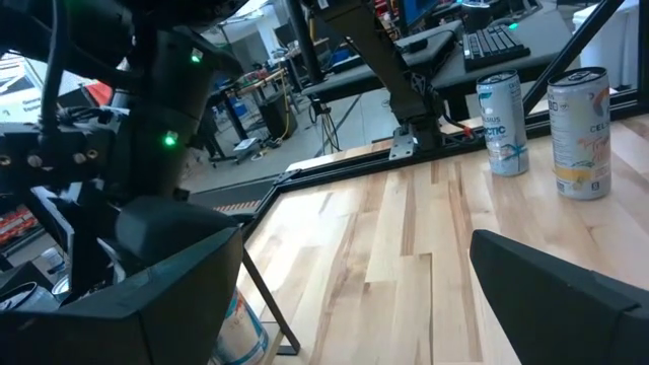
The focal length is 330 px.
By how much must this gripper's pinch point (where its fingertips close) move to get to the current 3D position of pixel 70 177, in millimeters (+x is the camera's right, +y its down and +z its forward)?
(-158, -23, 78)

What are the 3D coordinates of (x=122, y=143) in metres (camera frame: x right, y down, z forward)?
(-0.130, -0.027, 0.207)

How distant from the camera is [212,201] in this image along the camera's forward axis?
11.577ft

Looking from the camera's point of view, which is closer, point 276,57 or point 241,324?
point 241,324

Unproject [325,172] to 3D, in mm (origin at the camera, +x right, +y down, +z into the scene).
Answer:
(-5, -30, 772)

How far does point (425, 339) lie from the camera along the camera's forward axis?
1.086 feet

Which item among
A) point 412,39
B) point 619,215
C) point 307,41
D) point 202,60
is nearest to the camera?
point 202,60

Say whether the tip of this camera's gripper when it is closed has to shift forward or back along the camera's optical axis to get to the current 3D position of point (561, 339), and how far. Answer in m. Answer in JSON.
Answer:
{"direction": "back", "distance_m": 0.039}

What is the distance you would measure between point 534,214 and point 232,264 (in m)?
0.449

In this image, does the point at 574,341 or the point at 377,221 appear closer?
the point at 574,341

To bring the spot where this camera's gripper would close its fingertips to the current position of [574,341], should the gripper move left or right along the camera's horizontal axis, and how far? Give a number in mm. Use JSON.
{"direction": "right", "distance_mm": 41}

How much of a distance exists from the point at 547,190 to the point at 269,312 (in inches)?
16.80

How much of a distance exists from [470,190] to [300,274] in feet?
0.992

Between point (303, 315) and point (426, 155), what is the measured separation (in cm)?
41.1

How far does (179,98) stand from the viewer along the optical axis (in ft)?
0.735

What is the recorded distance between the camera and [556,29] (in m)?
1.016

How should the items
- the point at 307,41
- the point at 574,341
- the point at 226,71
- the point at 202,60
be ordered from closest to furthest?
the point at 574,341 < the point at 202,60 < the point at 226,71 < the point at 307,41

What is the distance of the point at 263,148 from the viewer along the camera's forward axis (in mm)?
4618

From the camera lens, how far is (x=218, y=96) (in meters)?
4.351

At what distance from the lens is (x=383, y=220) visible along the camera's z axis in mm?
546

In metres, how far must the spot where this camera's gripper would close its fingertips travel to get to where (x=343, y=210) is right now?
0.514

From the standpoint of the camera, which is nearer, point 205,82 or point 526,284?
point 526,284

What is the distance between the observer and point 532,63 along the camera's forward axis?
2.790 feet

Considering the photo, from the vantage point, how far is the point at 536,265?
78mm

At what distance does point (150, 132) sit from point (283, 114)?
14.823 ft

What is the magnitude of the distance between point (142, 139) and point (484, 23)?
153.9 cm

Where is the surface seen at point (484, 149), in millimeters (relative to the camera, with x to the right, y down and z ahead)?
(302, -69, 631)
